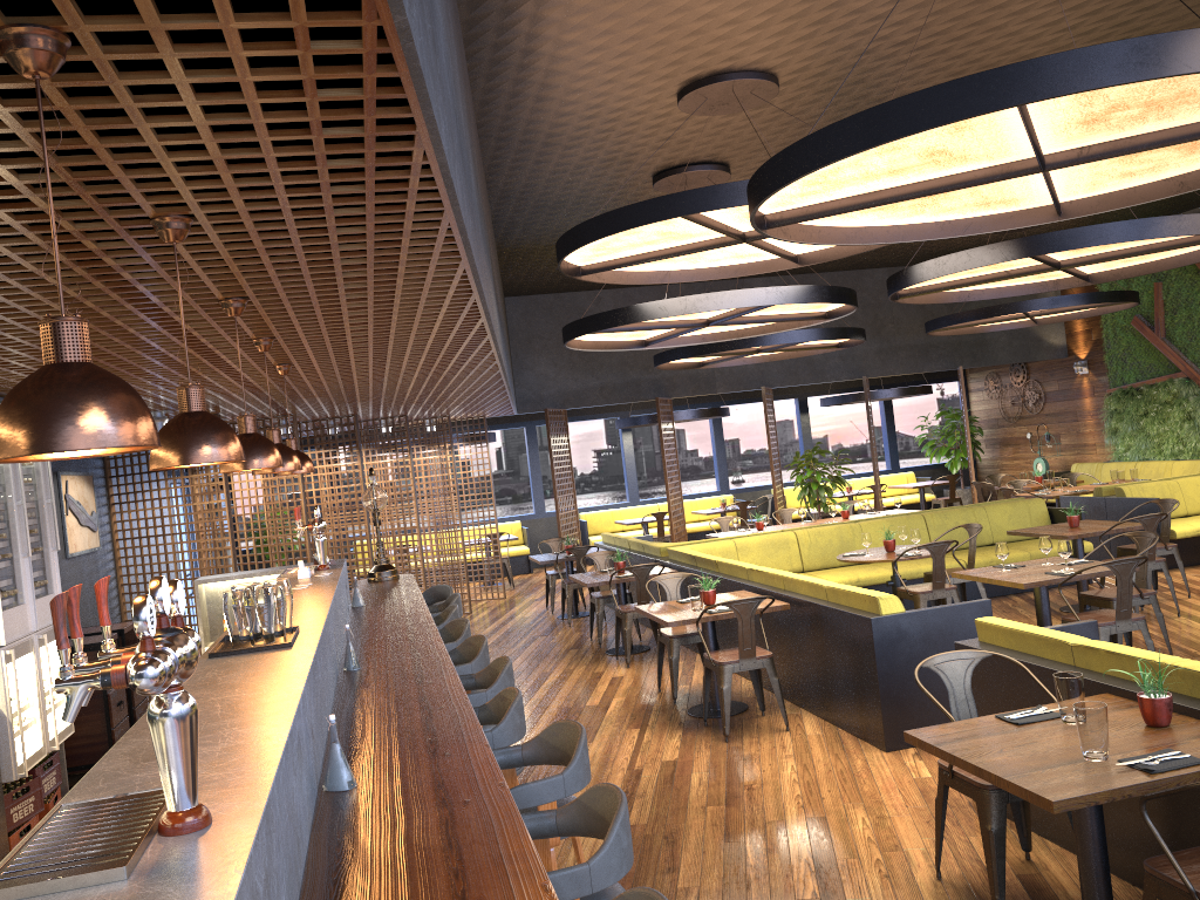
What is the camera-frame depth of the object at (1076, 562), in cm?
757.2
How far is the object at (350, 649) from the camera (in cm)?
469.4
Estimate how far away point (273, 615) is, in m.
3.575
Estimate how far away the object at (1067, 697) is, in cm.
381.7
